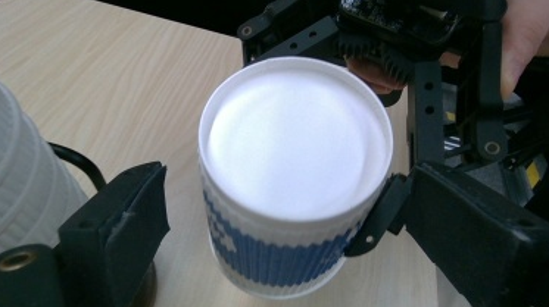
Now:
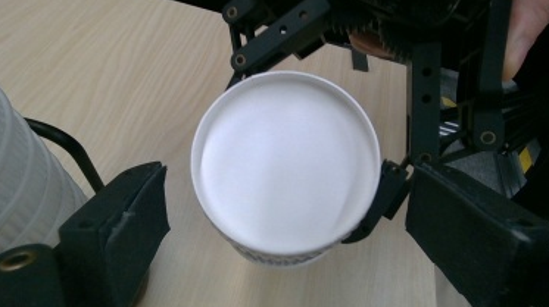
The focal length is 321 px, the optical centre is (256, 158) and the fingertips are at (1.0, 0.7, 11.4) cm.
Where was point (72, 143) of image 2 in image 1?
[88, 164]
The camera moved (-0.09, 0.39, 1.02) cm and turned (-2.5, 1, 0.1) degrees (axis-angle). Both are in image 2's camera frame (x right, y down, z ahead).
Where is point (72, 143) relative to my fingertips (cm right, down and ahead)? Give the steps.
Match in image 1: (88, 164)
Lens distortion: small
With the camera's turn undone = (88, 164) rotated by (2.5, -1, -0.1) degrees = (81, 150)
Parallax in x = 81 - 72 = 9 px, too small to triangulate
Depth by eye ≈ 15.5 cm
Right of the camera = (x - centre x) × depth / focal length = (72 - 256) × 15.5 / 321 = -8.9 cm
Down from the camera = (y - centre y) × depth / focal length = (143 - 158) × 15.5 / 321 = -0.7 cm
Offset = (right, down, depth) - fingertips = (-8.9, -0.7, 15.5) - (1.0, 0.7, 11.4) = (-9.9, -1.4, 4.1) cm
Would closing now pinch that exact spot? no
